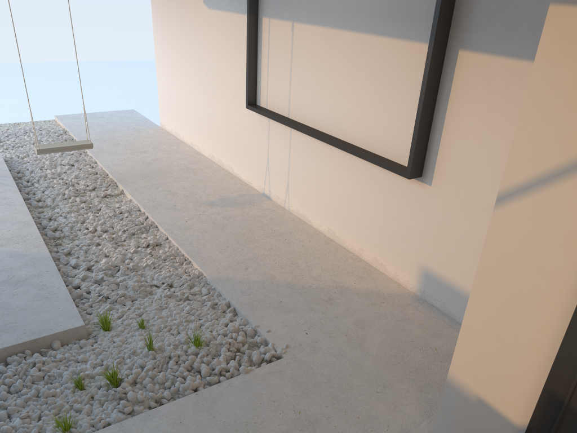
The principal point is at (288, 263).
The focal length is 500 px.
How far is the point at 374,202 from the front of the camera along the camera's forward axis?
132 inches

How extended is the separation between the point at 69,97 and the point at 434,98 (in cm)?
1015

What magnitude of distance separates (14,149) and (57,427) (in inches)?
165

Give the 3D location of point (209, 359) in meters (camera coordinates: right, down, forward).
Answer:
(-0.41, 0.49, 2.56)

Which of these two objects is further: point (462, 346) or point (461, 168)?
point (461, 168)

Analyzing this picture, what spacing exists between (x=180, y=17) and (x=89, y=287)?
3.45 meters

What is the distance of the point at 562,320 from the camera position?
5.07 feet

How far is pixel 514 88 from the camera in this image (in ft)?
7.72

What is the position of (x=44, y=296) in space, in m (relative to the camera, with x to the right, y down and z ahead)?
(-1.41, 0.19, 2.89)

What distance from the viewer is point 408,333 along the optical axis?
9.39 ft

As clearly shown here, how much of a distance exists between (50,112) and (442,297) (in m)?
9.09

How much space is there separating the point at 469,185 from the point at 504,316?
1168mm

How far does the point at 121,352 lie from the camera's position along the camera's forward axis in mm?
2632

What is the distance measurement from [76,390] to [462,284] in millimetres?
2139

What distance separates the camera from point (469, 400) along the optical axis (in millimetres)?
1945

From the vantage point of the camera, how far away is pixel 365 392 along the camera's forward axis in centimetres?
243

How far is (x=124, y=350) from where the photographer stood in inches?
104

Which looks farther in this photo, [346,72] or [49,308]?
[346,72]

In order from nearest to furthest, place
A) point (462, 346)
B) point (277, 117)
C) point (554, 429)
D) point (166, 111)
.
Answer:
point (554, 429) < point (462, 346) < point (277, 117) < point (166, 111)

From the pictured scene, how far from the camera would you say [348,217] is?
3633mm

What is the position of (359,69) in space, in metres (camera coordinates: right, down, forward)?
(0.45, -1.23, 3.16)

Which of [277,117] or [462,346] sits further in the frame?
[277,117]

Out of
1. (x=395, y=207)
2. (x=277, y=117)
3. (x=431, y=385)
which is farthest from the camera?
(x=277, y=117)
